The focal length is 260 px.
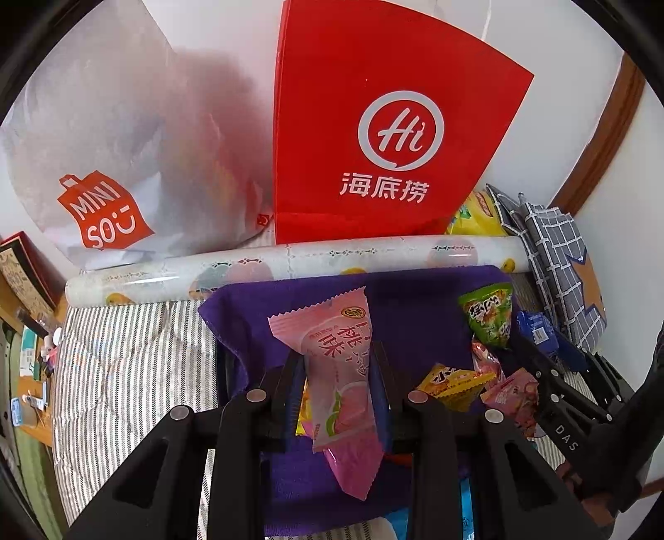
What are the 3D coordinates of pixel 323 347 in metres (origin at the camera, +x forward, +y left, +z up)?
(0.103, 0.005, -0.027)

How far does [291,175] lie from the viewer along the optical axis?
22.0 cm

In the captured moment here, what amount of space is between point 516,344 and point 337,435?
0.154 m

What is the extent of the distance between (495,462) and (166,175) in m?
0.235

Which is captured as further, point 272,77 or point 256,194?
point 256,194

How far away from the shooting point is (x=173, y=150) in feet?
0.468

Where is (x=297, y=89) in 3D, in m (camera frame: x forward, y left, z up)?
(0.151, 0.029, 0.146)

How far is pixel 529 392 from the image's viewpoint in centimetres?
16.4

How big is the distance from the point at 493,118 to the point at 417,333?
0.775 feet

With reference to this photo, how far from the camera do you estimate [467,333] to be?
0.258 meters

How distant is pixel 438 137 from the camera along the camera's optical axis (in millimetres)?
201

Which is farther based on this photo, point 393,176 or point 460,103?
point 393,176

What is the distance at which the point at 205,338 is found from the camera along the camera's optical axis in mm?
217

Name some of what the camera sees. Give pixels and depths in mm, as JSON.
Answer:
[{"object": "striped bedcover", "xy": [124, 357], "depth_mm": 184}, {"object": "yellow packet", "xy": [457, 384], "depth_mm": 155}, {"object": "green packet", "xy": [489, 312], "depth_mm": 239}, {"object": "purple cloth", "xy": [415, 303], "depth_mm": 270}, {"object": "blue packet", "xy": [535, 328], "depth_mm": 158}, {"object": "pink peach-flavour snack packet", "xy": [342, 373], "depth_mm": 101}]

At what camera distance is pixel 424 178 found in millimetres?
241

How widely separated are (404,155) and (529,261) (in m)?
0.280

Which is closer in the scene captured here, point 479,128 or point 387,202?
point 479,128

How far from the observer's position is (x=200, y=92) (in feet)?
0.614
